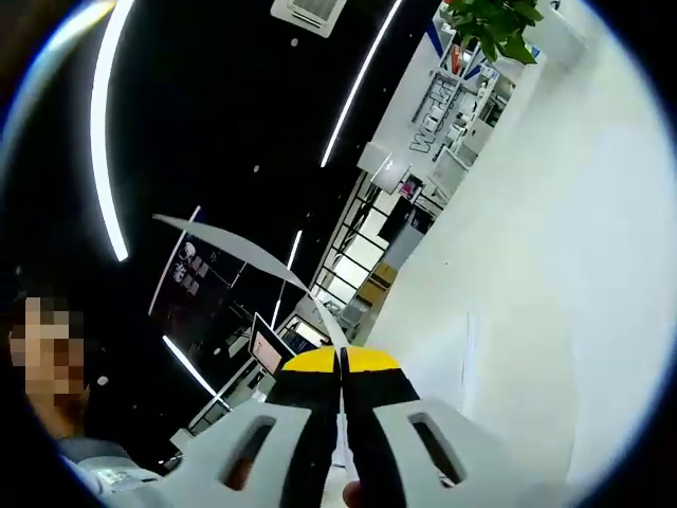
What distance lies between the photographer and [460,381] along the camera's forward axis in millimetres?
196

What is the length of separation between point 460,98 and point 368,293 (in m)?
5.41

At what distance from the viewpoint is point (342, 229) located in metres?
6.05

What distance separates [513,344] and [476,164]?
0.90 m

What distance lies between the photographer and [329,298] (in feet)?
20.07

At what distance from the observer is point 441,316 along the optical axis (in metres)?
0.37

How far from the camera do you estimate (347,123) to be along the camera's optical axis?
3916mm

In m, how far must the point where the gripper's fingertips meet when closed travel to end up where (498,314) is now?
0.20

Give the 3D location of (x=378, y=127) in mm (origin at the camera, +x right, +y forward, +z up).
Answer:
(932, 4743, 2967)

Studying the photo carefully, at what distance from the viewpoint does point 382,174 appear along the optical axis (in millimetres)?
3019

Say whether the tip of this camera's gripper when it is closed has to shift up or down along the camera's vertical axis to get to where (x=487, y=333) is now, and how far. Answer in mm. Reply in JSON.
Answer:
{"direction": "down", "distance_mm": 45}

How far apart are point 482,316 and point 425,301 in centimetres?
28.0

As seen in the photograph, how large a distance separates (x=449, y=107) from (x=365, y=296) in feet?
17.10

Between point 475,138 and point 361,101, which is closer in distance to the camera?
point 475,138

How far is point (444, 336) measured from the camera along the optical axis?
31.2 cm

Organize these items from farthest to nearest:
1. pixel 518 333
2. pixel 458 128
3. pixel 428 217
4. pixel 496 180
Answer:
pixel 428 217 → pixel 458 128 → pixel 496 180 → pixel 518 333

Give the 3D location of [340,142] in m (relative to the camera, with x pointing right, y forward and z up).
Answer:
(0.012, 4.138, 2.187)

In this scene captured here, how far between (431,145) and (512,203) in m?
5.03

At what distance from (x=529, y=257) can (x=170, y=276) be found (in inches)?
43.64

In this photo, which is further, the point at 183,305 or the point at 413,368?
the point at 183,305

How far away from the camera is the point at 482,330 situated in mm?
225

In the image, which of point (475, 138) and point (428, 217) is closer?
point (475, 138)

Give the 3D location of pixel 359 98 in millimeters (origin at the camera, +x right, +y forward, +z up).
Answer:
(382, 3611, 2954)

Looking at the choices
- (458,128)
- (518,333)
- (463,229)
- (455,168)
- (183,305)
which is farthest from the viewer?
(458,128)

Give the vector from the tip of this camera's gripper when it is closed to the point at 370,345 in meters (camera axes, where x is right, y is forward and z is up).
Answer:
(0.101, 0.615, -0.284)

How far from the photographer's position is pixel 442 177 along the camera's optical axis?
1811mm

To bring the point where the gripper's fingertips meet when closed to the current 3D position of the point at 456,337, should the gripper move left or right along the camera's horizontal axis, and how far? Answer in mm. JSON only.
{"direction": "right", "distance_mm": 159}
